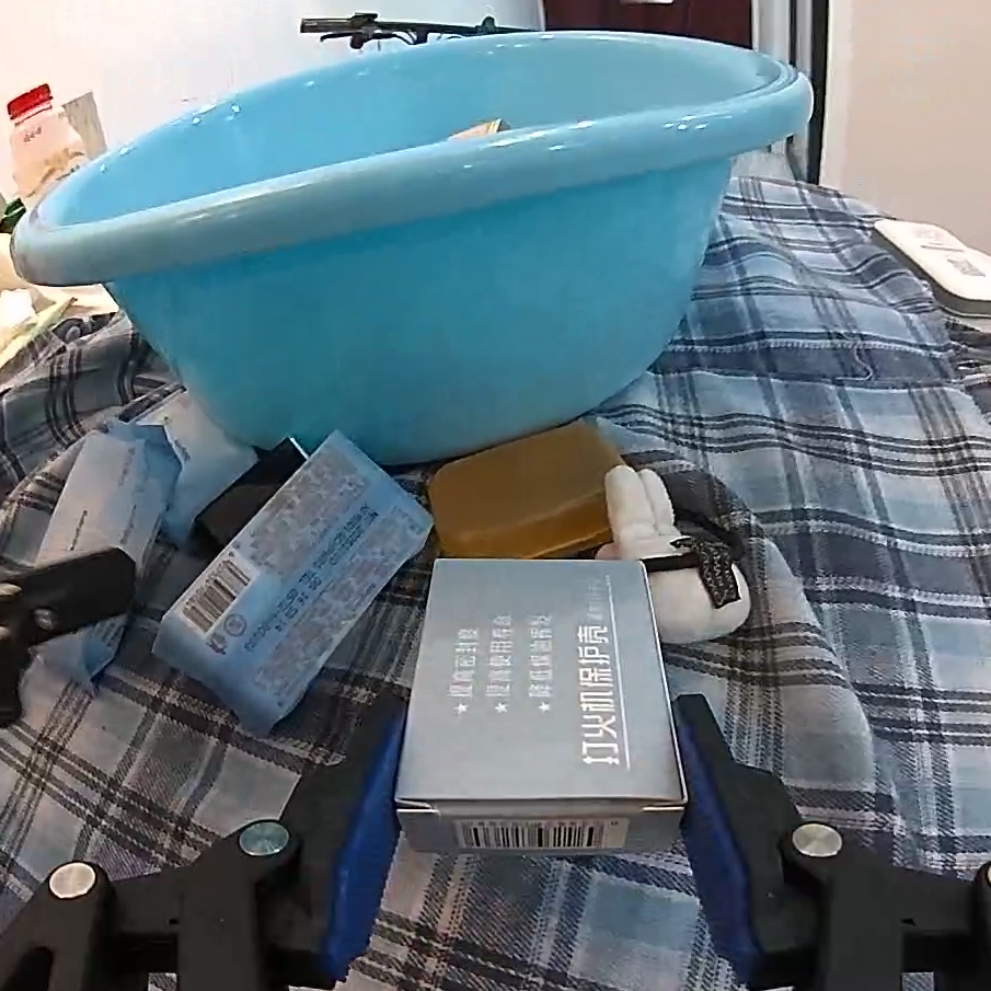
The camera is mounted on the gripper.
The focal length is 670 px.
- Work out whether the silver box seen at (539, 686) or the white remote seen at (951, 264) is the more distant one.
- the white remote
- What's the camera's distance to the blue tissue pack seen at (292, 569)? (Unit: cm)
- around 17.0 cm
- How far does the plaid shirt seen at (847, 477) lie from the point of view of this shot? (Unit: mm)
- around 212 mm
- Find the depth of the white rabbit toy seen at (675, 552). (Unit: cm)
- around 17.6 cm
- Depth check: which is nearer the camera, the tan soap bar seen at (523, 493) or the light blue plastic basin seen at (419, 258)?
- the light blue plastic basin
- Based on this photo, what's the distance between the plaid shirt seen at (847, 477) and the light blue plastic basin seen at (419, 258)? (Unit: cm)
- around 15.5 cm
